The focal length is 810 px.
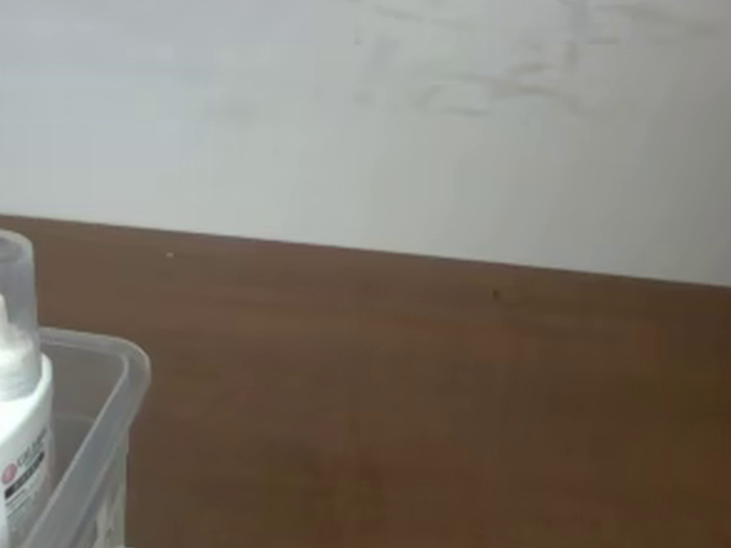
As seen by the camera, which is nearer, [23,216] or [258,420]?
[258,420]

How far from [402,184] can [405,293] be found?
8.6 cm

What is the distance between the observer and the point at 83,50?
0.556 m

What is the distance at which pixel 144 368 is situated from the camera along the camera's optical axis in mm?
269

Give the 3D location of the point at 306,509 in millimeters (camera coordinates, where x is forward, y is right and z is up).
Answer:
(356, -27, -106)

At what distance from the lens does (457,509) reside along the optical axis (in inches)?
14.56

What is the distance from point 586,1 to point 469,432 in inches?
11.80

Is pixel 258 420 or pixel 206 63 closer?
pixel 258 420

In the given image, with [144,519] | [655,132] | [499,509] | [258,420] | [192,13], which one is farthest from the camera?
[655,132]

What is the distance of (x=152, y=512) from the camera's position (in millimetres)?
341

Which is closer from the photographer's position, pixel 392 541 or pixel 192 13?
pixel 392 541

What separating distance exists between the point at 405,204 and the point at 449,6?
0.140m

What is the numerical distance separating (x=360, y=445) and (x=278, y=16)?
30.1cm

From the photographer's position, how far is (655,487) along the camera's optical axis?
1.330 ft

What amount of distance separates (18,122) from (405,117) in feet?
0.919

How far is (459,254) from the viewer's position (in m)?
0.623

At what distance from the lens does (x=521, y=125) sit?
1.904ft

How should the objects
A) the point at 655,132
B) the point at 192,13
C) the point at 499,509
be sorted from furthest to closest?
the point at 655,132, the point at 192,13, the point at 499,509

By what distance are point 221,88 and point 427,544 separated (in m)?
0.357

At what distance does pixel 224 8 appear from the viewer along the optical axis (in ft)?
1.791

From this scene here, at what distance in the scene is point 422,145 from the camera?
586mm

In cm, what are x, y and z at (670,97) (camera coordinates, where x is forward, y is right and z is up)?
(57.3, 20.7, 11.9)

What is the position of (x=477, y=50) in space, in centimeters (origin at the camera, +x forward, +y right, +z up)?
(55.8, 7.4, 14.9)
